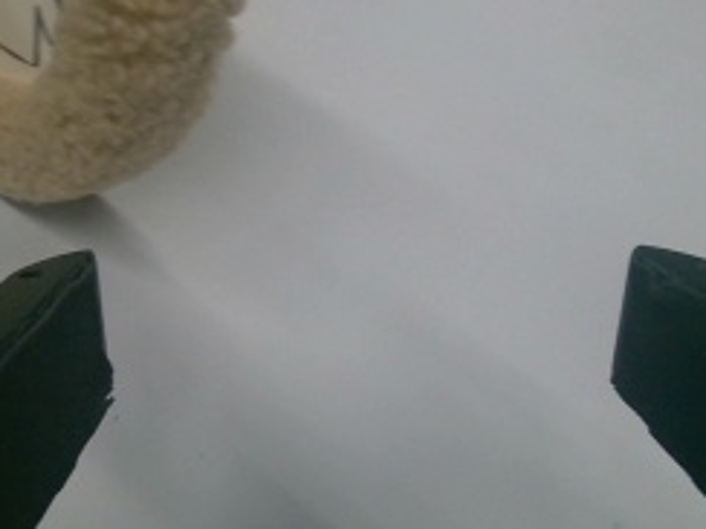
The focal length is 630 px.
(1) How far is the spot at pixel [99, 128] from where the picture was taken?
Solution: 12.3 cm.
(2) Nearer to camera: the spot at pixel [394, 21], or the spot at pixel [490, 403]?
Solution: The spot at pixel [490, 403].
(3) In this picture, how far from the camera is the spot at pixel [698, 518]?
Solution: 16.9 cm.
